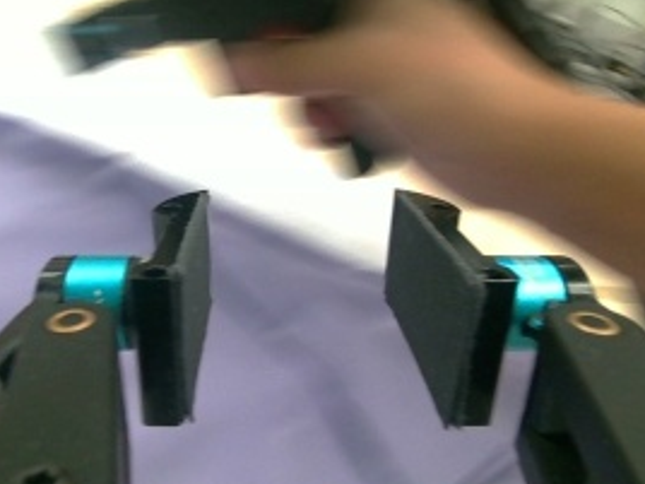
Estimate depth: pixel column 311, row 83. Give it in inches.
Roughly 8.1 inches
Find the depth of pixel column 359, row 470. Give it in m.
Roughly 0.195 metres
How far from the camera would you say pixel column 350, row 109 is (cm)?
Roughly 22.1 centimetres
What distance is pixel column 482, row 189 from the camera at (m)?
Roughly 0.207 metres
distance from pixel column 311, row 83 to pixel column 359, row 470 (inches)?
Roughly 5.8 inches
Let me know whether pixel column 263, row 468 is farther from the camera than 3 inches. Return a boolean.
True
